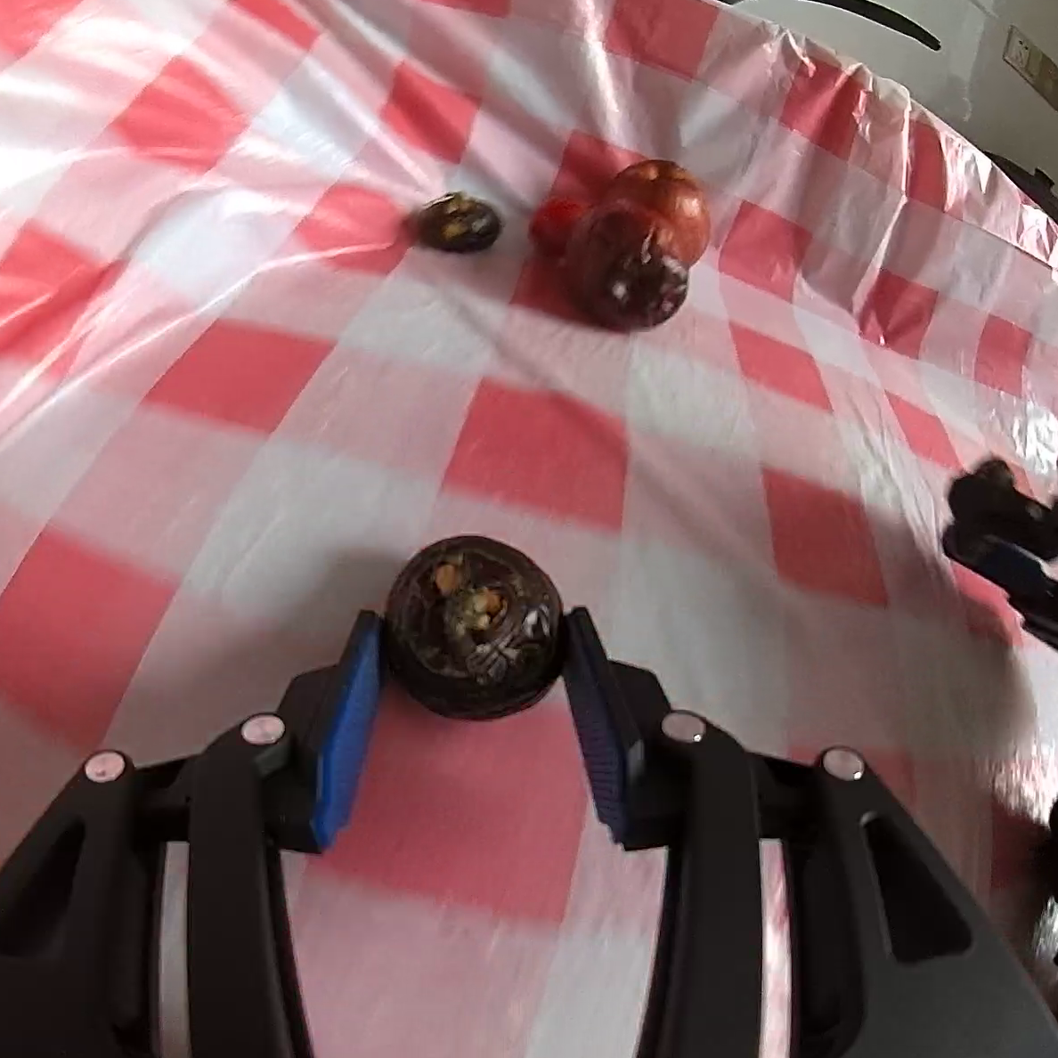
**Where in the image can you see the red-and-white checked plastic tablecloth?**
(550, 458)

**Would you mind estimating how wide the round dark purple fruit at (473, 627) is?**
3.6 cm.

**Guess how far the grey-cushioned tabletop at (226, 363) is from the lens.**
Not in the image.

